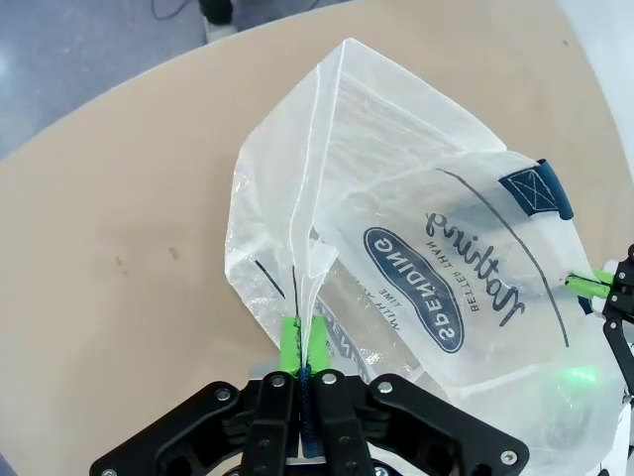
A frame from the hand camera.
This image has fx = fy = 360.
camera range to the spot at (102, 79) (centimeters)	112
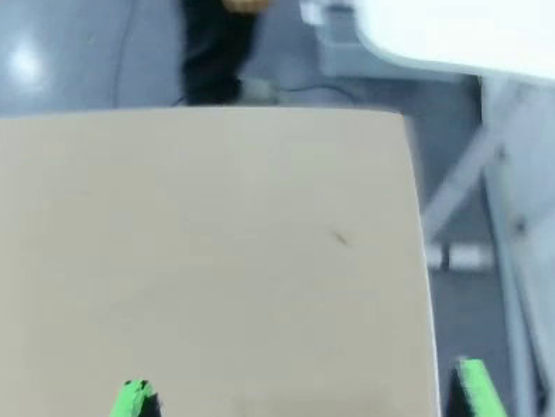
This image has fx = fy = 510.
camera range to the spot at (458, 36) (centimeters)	51
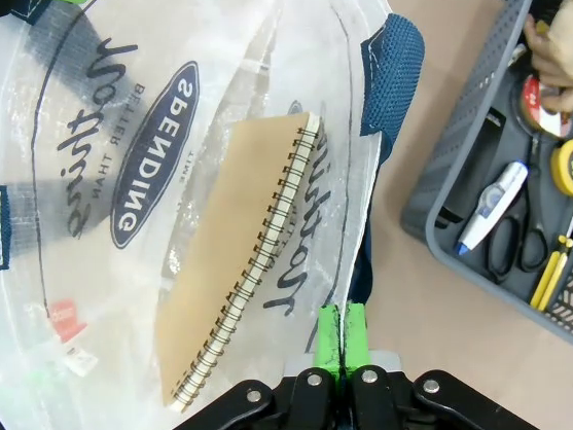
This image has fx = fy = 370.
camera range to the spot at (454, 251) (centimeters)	33
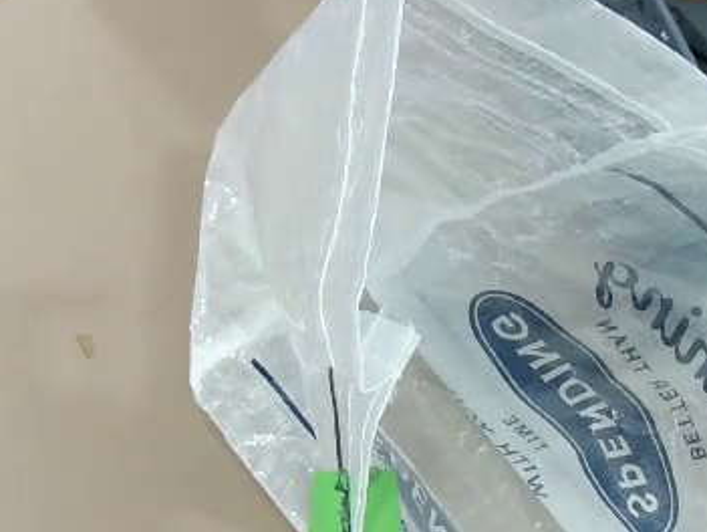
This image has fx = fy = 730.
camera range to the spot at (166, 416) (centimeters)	35
